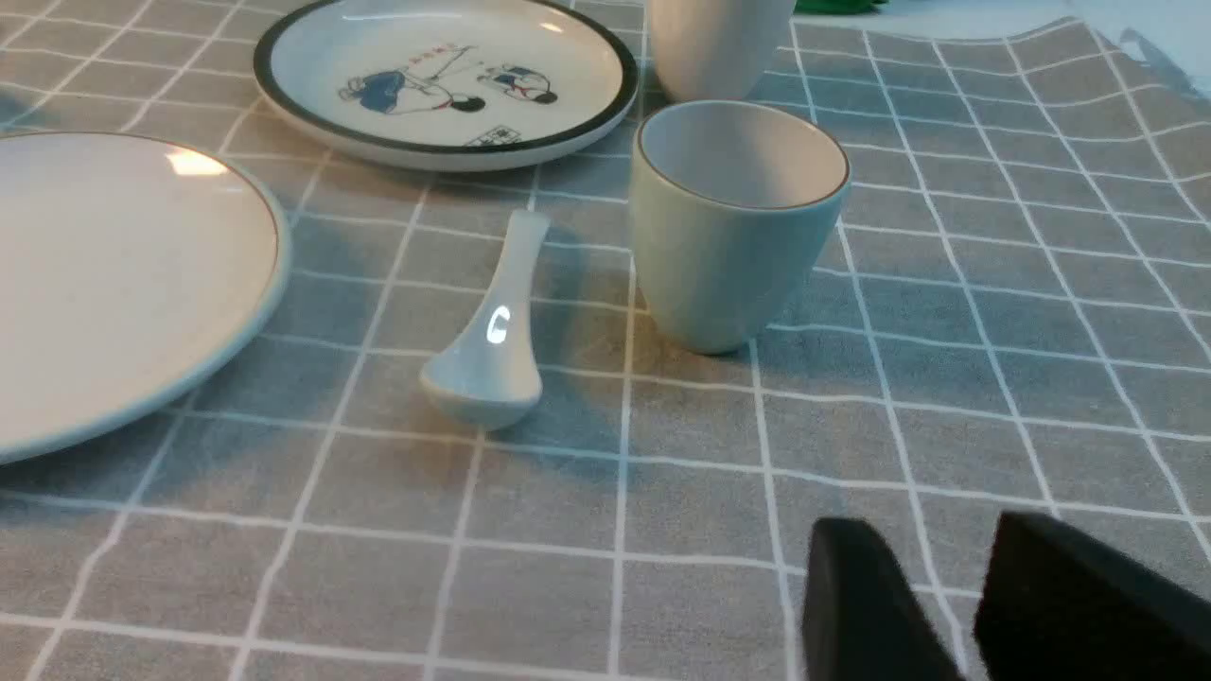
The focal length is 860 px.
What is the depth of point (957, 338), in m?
0.36
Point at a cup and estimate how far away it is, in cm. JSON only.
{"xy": [737, 217], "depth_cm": 27.3}
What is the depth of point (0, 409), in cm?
27.1
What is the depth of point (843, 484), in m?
0.29
